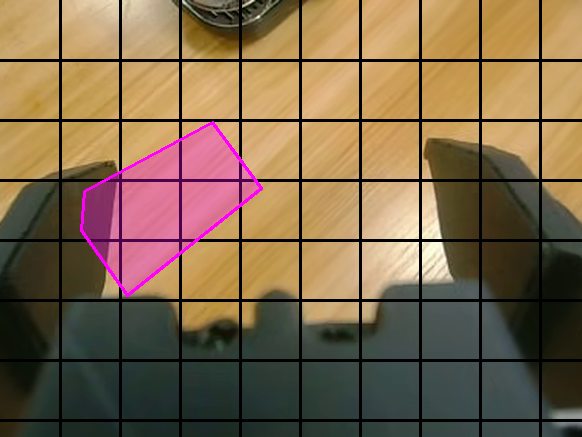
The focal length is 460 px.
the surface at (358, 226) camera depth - 28.6cm.
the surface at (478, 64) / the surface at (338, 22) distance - 10.2cm.
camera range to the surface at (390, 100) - 31.3cm.
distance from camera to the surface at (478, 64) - 32.3cm.
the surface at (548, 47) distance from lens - 32.9cm.
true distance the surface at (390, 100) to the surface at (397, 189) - 6.4cm.
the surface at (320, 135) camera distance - 30.3cm.
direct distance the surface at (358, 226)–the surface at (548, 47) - 19.1cm.
